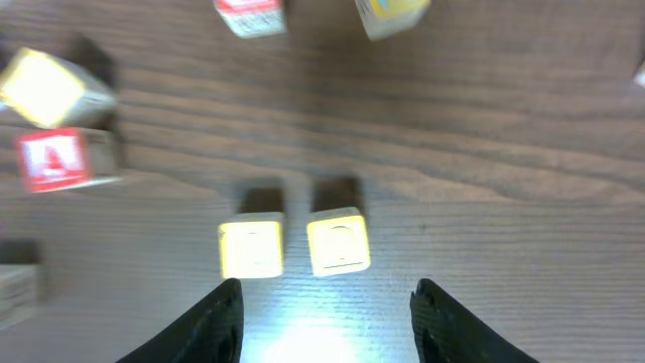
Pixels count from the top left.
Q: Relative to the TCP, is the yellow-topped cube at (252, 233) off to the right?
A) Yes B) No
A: B) No
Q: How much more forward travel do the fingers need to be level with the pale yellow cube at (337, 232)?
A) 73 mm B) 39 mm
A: A) 73 mm
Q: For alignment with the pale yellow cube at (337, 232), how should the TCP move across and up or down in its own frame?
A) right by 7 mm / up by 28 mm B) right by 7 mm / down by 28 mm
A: B) right by 7 mm / down by 28 mm
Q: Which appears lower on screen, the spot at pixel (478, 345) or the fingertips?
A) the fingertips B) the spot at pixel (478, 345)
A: B) the spot at pixel (478, 345)
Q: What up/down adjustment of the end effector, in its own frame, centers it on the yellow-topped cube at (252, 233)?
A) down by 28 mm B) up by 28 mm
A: A) down by 28 mm
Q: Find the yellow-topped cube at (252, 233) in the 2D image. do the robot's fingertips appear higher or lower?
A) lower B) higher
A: A) lower
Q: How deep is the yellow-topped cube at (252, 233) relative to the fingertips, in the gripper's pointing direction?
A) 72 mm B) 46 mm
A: A) 72 mm
